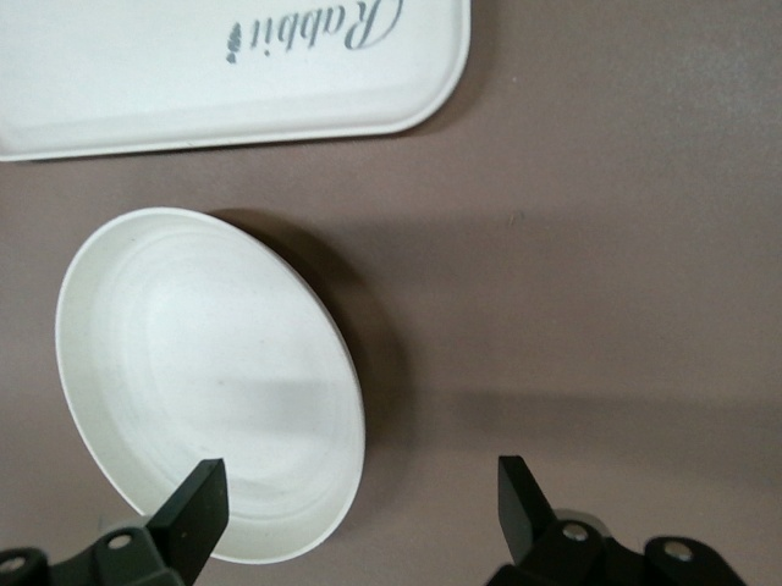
With pixel x increasing to the right, is the image centre's x minus the tray at (x=183, y=73)'s x-coordinate positive or negative?
=> positive
Suppose the image is mirrored across its vertical midline. Is the plate at (x=208, y=366) then right or left of centre?
=> right
